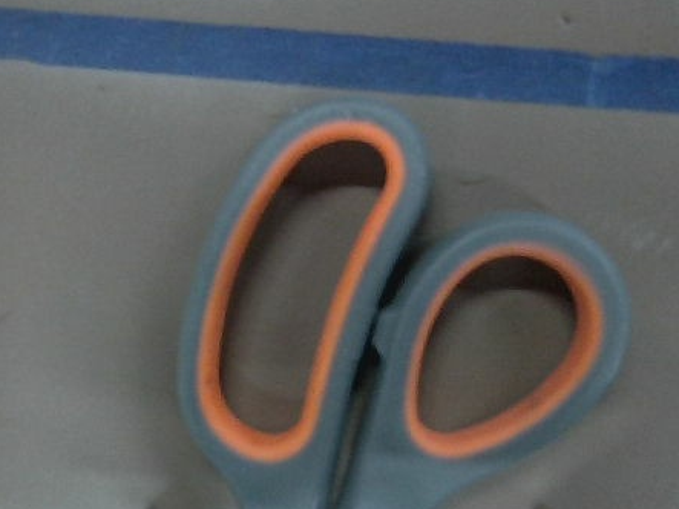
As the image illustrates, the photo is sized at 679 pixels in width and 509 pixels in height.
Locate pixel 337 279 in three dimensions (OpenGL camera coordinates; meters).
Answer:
(0.000, -0.005, -0.140)

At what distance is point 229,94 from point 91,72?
0.03m

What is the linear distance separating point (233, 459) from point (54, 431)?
3.9cm

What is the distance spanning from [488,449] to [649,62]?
0.08 meters

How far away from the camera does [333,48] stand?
138 millimetres

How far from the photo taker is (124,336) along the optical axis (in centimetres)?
14.0

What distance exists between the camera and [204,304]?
0.14 meters

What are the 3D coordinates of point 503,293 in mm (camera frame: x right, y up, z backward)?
(32, -8, -141)

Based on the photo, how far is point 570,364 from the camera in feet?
0.45

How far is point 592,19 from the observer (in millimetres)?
138

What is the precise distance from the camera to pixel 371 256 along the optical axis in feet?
0.44

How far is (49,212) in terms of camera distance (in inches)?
5.46

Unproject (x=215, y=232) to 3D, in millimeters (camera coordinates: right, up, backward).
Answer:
(-24, 4, -138)

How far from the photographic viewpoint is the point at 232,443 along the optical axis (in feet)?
0.44

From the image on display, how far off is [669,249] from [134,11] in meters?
0.11

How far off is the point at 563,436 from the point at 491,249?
1.63 inches

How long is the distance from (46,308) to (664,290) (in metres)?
0.12

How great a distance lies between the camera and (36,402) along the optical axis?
14.0cm
